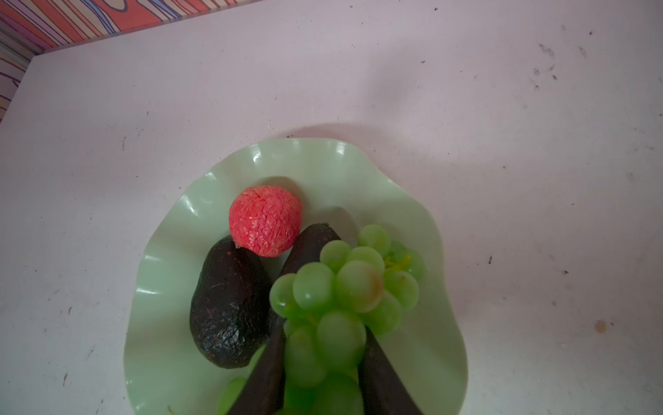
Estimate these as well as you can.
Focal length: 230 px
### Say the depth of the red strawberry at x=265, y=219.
16.3 cm

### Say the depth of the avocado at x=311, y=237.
16.7 cm

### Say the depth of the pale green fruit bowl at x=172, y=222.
19.1 cm

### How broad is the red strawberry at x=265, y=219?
5.4 cm

